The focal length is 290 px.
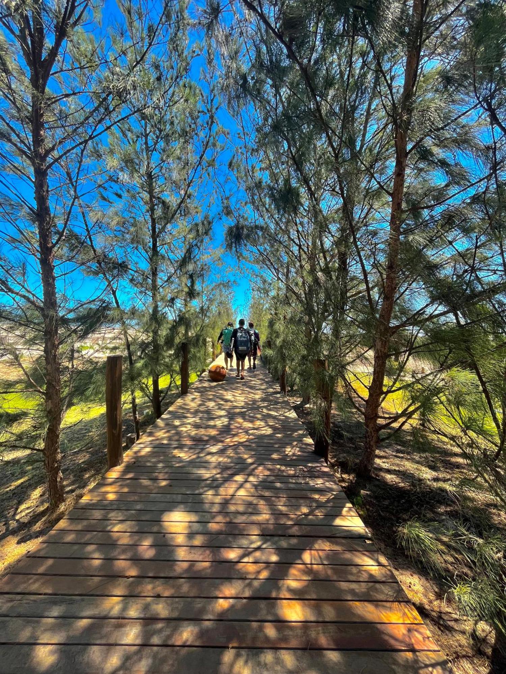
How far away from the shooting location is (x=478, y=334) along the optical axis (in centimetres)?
187

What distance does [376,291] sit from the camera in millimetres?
2988

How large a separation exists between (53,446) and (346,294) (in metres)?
3.68

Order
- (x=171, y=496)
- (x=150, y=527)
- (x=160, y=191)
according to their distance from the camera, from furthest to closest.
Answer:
(x=160, y=191)
(x=171, y=496)
(x=150, y=527)

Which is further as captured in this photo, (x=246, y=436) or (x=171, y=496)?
(x=246, y=436)

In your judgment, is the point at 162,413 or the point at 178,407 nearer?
the point at 178,407

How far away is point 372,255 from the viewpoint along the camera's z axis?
2369mm

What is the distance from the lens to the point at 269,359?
316 inches

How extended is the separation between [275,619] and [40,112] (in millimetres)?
4519

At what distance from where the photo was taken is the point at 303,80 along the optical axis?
2732 mm

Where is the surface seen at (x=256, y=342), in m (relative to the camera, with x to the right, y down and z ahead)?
(0.10, 0.16, 8.01)

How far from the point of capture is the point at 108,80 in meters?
2.83

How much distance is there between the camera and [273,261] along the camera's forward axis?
514 centimetres

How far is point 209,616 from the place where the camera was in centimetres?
130

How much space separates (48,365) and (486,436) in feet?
13.0

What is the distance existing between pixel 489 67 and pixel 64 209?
12.7 ft

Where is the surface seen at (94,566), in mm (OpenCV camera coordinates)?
(-852, 1233, 1551)

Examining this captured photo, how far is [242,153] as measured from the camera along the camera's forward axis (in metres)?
5.03

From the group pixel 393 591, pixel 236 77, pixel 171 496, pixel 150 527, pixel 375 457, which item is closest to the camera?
pixel 393 591

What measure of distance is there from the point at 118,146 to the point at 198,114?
164cm

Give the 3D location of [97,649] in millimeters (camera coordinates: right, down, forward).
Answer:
(-614, 1241, 1145)

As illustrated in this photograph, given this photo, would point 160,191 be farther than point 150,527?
Yes

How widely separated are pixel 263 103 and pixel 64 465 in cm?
668
